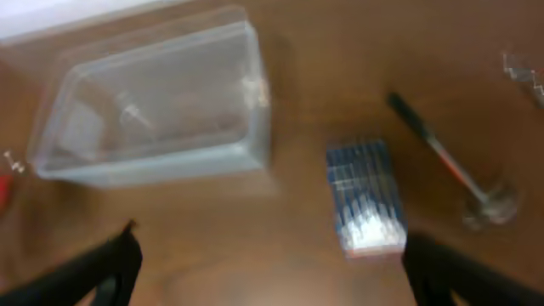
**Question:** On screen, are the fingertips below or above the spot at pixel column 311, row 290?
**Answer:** Above

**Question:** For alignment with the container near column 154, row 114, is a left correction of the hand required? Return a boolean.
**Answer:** True

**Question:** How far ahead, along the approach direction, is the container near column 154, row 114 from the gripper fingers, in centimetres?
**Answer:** About 36.9 centimetres

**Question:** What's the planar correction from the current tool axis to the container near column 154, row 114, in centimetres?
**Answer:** Left 19.4 centimetres, down 6.2 centimetres

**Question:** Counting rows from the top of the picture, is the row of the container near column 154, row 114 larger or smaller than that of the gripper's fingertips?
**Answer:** Smaller

